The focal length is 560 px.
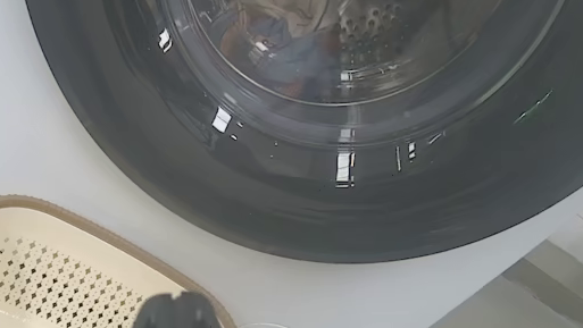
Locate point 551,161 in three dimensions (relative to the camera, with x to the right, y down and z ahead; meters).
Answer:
(0.186, -0.001, 0.438)

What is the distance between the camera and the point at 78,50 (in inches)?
16.36

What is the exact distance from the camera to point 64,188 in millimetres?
514

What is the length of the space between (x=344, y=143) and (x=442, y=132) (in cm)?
7.7

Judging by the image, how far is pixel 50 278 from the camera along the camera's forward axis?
0.533m

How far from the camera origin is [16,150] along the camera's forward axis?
49.5 centimetres

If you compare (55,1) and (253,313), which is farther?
(253,313)

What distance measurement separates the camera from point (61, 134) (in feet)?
1.593

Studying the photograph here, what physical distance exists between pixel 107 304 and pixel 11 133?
0.202m

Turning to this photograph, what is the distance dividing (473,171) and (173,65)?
24.9 cm

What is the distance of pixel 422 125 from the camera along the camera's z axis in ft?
1.592

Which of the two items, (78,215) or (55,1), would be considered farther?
(78,215)

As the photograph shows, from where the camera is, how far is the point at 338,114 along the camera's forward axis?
0.506 m

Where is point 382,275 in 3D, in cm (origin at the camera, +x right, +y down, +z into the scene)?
(8.6, 10.8, 55.1)

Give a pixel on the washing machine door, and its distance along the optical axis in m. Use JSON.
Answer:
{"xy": [398, 201], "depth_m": 0.469}

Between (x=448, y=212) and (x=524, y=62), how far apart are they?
12.3 centimetres

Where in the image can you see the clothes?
(283, 34)

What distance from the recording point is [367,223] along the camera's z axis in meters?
0.473
